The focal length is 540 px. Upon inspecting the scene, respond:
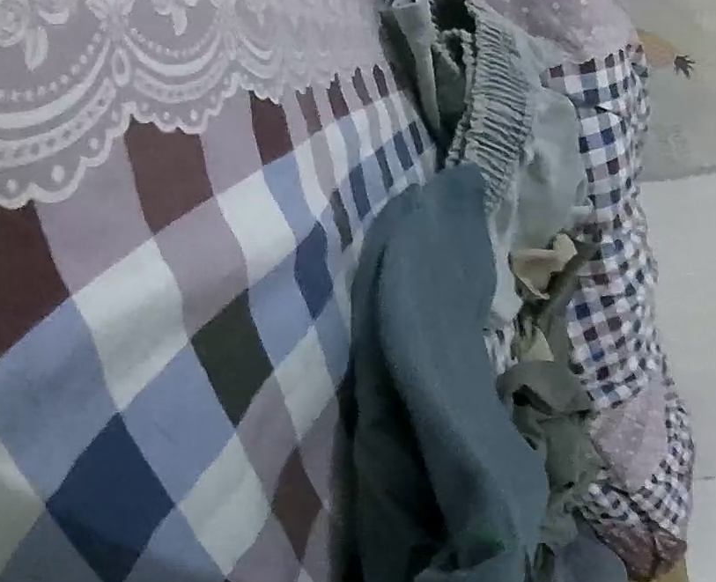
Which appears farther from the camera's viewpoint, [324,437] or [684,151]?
[684,151]

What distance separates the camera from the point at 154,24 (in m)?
0.103

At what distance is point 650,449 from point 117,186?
1.149 metres

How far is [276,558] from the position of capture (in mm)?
127

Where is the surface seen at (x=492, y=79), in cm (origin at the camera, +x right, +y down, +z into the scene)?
(9.0, -16.0, 37.1)

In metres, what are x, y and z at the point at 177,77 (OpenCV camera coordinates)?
(-0.041, -0.049, 0.111)

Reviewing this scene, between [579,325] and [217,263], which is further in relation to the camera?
[579,325]

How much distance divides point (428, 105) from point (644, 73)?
25.26 inches

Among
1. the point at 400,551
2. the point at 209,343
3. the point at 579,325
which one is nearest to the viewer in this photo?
the point at 209,343

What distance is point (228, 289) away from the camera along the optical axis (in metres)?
0.126

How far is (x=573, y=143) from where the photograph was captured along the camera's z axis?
51.3 cm

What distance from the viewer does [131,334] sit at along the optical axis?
3.85 inches

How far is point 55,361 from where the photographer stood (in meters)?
0.081

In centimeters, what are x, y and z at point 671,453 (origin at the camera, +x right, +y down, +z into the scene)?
(71.6, 35.0, 105.4)

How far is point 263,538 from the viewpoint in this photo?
4.90 inches

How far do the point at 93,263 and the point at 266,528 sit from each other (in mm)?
78

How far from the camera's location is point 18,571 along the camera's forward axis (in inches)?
2.57

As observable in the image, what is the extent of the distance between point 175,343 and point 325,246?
0.079 m

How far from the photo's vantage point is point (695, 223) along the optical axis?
115.5 centimetres

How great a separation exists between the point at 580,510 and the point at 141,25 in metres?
1.292

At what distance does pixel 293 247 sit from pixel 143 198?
0.195 ft

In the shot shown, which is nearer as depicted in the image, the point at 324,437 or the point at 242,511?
the point at 242,511

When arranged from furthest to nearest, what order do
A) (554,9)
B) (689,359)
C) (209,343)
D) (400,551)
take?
(689,359) → (554,9) → (400,551) → (209,343)
